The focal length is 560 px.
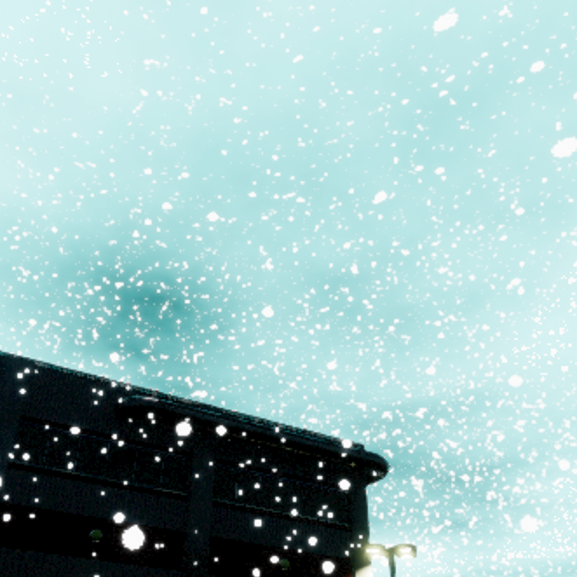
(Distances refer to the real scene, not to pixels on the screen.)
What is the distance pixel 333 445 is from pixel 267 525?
4788 mm

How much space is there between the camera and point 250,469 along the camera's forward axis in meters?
23.4

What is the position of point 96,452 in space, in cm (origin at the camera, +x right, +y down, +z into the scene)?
(-752, 653, 2031)

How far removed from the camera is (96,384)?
21723 millimetres

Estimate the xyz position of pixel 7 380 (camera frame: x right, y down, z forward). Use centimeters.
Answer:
(-1062, 361, 1965)

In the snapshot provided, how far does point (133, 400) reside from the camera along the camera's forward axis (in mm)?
21183

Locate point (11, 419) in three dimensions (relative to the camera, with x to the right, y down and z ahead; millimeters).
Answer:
(-10214, 4914, 18946)

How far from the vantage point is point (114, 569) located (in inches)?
716

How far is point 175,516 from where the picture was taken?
2045 centimetres

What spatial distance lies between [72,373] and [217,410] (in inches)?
252

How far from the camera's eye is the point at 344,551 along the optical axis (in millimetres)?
23697

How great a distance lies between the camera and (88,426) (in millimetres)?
20562

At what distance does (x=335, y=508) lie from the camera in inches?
978

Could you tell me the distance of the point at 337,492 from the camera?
25336 millimetres
